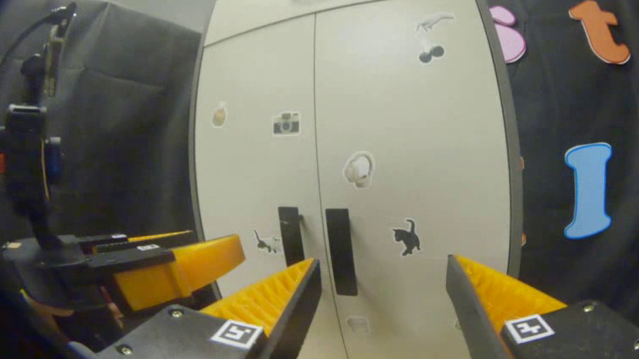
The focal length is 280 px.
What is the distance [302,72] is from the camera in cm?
36.2

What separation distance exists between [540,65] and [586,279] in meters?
0.675

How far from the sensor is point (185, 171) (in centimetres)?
70.5

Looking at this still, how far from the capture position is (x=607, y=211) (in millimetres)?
386

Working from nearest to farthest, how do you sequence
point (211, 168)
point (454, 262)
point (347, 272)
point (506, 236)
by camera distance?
1. point (454, 262)
2. point (506, 236)
3. point (347, 272)
4. point (211, 168)

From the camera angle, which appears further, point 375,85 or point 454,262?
point 375,85

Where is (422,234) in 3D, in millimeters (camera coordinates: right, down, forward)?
(121, 79, 308)

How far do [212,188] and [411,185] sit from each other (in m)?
0.314

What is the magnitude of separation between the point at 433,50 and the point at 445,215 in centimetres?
23.8

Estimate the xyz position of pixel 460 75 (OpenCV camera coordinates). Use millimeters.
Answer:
(168, -144, 278)

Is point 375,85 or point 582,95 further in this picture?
point 582,95

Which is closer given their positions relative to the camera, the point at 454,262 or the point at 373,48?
the point at 454,262

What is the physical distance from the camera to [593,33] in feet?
1.189

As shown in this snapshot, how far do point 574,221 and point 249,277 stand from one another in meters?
0.710

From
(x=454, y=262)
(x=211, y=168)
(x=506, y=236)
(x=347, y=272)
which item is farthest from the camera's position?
(x=211, y=168)

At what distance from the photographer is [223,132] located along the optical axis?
0.419m

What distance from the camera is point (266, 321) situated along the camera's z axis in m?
0.095

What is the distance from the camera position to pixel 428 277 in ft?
1.012

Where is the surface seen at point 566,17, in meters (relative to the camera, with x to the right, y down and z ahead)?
(0.689, -0.527, 0.406)

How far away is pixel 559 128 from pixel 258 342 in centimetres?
72.4

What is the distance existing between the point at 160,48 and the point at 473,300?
38.67 inches

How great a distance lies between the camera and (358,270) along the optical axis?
1.131 feet

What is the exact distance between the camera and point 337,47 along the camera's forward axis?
1.119ft
